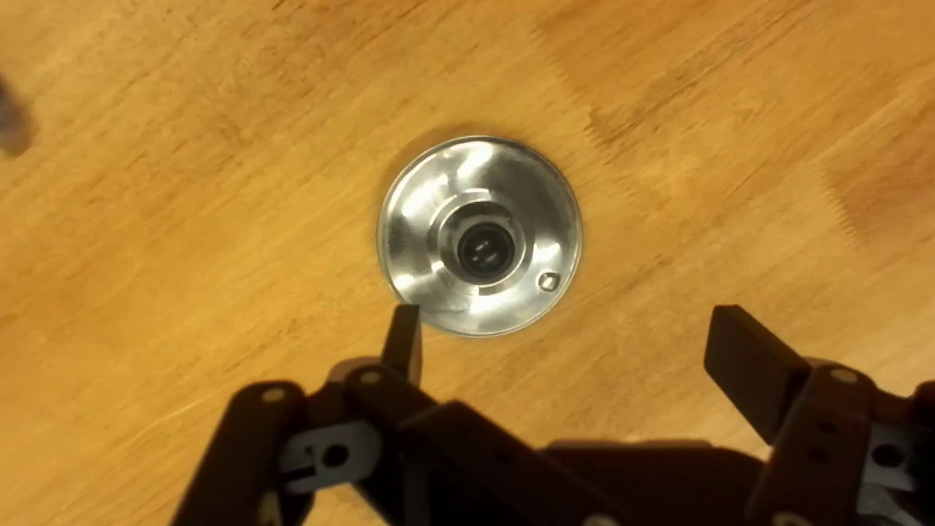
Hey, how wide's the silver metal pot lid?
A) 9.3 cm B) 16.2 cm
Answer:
A) 9.3 cm
